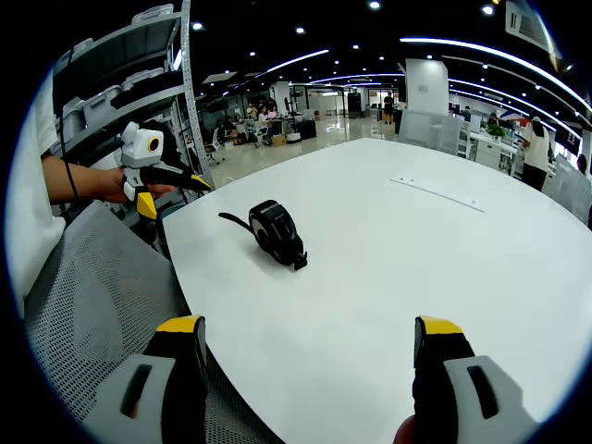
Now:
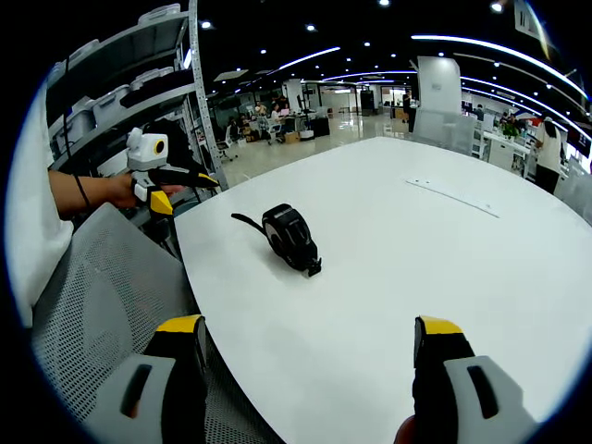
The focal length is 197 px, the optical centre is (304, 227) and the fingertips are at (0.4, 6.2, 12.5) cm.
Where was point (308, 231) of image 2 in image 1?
[293, 226]
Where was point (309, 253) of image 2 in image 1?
[295, 248]
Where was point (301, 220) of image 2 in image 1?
[286, 215]
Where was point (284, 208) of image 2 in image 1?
[270, 204]
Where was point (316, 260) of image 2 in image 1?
[302, 254]
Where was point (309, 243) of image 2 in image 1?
[294, 238]
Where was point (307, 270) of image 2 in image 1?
[293, 264]
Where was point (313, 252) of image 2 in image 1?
[298, 247]
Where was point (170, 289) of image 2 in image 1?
[161, 289]
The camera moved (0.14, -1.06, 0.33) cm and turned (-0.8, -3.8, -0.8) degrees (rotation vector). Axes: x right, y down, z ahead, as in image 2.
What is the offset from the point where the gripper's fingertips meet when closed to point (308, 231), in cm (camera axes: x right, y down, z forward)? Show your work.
In image 1: (293, 226)
Lens distortion: small
With the camera's turn undone = (293, 226) rotated by (0.8, 3.8, 0.8) degrees = (306, 223)
Parallax in y = 223 − 231 = -8 px, too small to triangulate
Depth ≈ 28.1 cm
Right of the camera = (x − centre x) × depth ÷ focal length = (308 − 304) × 28.1 ÷ 197 = 0.6 cm
Down from the camera = (y − centre y) × depth ÷ focal length = (231 − 227) × 28.1 ÷ 197 = 0.6 cm
From the fingertips = (right, down, depth) − fingertips = (0.6, 0.6, 28.1) − (0.4, 6.2, 12.5) = (0.2, -5.6, 15.6) cm
Between the fingers? no
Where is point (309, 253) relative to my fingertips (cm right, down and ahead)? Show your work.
In image 1: (295, 248)
Lens distortion: small
With the camera's turn undone = (295, 248) rotated by (0.8, 3.8, 0.8) degrees = (308, 245)
Parallax in y = 245 − 253 = -8 px, too small to triangulate
Depth ≈ 28.4 cm
Right of the camera = (x − centre x) × depth ÷ focal length = (309 − 304) × 28.4 ÷ 197 = 0.7 cm
Down from the camera = (y − centre y) × depth ÷ focal length = (253 − 227) × 28.4 ÷ 197 = 3.7 cm
From the fingertips = (right, down, depth) − fingertips = (0.7, 3.7, 28.4) − (0.4, 6.2, 12.5) = (0.3, -2.5, 15.9) cm
Between the fingers? no
